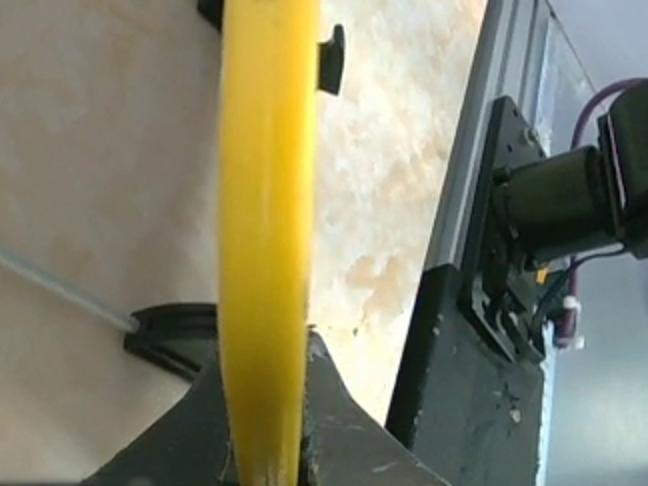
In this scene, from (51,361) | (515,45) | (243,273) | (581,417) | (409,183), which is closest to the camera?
(243,273)

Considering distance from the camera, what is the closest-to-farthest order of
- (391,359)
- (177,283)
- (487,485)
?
(177,283)
(391,359)
(487,485)

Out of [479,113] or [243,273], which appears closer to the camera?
[243,273]

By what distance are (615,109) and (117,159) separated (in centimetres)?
30.3

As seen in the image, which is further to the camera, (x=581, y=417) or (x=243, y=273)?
(x=581, y=417)

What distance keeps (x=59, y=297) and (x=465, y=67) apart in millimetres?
379

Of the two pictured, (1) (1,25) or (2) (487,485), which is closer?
(1) (1,25)

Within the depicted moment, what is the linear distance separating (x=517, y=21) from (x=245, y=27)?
0.632 metres

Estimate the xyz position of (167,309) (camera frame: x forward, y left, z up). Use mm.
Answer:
(244, 50, -21)

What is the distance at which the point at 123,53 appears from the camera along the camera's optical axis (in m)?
0.275

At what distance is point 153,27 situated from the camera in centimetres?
29.1

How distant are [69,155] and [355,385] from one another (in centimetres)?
16.3

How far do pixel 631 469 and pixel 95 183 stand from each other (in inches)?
19.07

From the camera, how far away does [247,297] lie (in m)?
0.061

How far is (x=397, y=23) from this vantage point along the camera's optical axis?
0.469 meters

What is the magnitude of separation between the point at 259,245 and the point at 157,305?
0.677 feet

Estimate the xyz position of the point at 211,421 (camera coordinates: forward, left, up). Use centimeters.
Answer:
(9.5, 1.4, -2.2)

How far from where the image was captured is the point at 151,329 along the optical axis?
0.798 feet

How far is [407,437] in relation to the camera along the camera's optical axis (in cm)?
36.5

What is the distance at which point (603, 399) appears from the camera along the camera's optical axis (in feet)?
1.886

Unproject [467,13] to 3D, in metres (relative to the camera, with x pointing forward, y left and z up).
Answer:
(0.566, -0.101, 0.164)

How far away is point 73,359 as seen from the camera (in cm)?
22.6

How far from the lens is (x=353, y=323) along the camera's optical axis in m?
0.352
